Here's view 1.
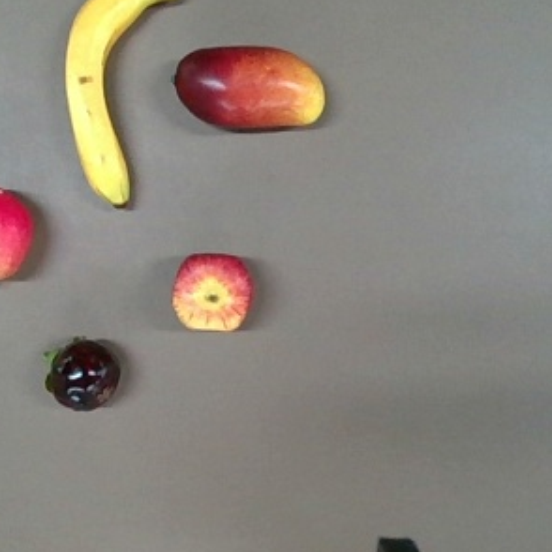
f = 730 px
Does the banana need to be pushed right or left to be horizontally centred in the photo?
Right
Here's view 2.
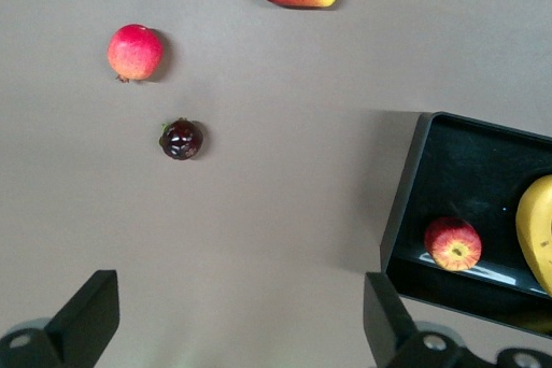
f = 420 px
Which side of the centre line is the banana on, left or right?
Right
